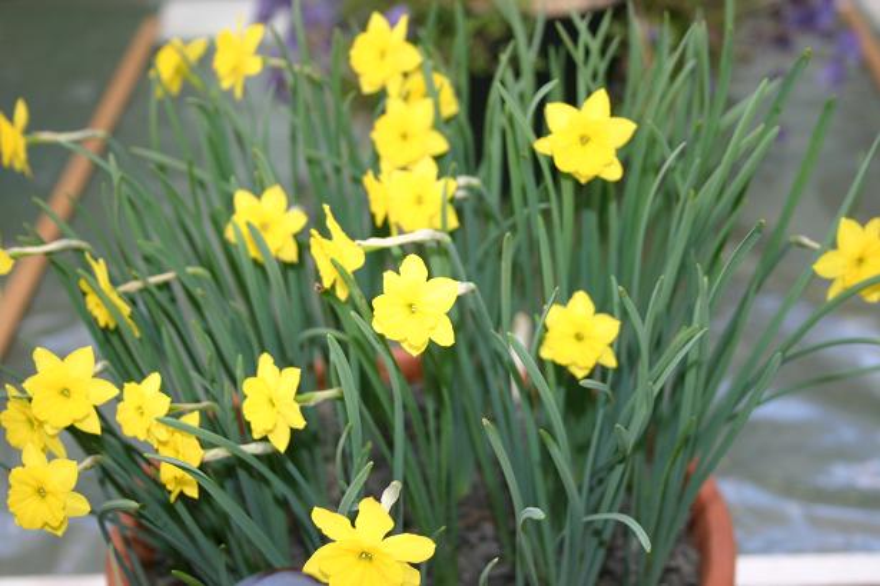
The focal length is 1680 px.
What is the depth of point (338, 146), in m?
0.668
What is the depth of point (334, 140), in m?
0.666
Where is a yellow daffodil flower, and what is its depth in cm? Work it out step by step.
Pixel: (585, 137)
Endpoints: (544, 115), (623, 167)
Size in the image = √((623 − 544)² + (167 − 115)²) = 95 px
True size ≈ 3.2 cm
Distance = focal length × true size ÷ size in the image = 1680 × 3.2 ÷ 95 = 56.6 cm
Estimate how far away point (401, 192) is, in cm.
58.7
